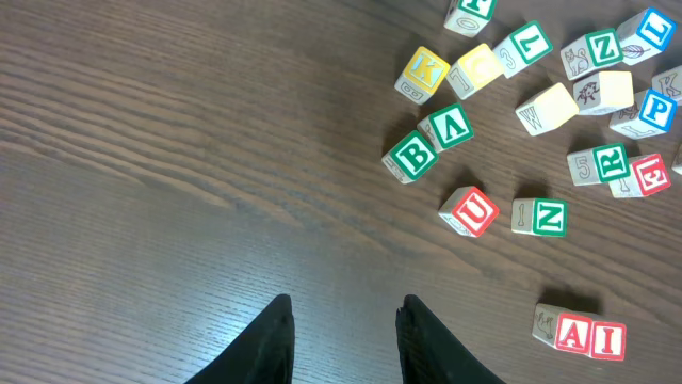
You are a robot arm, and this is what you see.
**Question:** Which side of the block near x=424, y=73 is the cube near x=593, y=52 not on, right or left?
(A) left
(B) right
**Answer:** A

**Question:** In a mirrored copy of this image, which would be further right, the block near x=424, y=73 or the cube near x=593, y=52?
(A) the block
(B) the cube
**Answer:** A

